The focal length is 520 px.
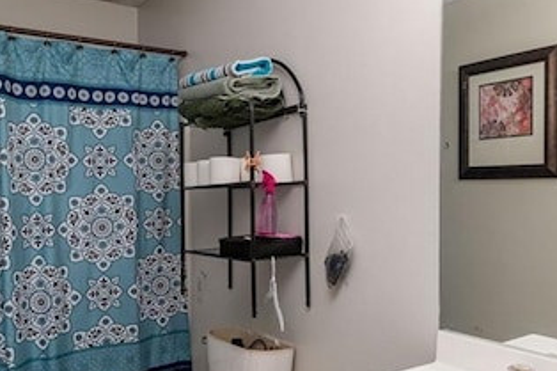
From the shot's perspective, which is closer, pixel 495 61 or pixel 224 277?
pixel 495 61

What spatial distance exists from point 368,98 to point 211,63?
106 centimetres

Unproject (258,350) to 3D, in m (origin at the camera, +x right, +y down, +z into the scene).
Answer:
(-0.08, 0.63, 1.95)

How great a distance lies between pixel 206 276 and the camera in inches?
98.3

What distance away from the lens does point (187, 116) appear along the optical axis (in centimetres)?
225

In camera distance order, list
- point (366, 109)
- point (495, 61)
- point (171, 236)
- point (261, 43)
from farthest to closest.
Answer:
point (171, 236), point (261, 43), point (366, 109), point (495, 61)

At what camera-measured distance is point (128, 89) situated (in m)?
2.51

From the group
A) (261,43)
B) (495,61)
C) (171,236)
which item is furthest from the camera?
(171,236)

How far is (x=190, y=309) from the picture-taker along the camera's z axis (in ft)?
8.61

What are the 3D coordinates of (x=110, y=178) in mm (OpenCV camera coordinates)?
(-788, -30, 2453)

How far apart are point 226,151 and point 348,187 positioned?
83 centimetres

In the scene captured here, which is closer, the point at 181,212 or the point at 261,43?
the point at 261,43

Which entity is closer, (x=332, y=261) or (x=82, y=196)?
(x=332, y=261)

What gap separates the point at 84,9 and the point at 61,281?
1.63 m

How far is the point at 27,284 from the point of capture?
2.25m

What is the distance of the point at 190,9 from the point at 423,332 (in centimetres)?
196

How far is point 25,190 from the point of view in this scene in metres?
2.27

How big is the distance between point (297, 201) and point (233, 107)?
1.46ft

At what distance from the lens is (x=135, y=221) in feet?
8.20

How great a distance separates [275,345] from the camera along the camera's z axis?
2.01m

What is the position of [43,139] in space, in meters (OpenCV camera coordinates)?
(-1.04, -0.20, 2.32)

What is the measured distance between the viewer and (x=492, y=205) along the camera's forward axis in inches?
53.8

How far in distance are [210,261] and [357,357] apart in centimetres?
99
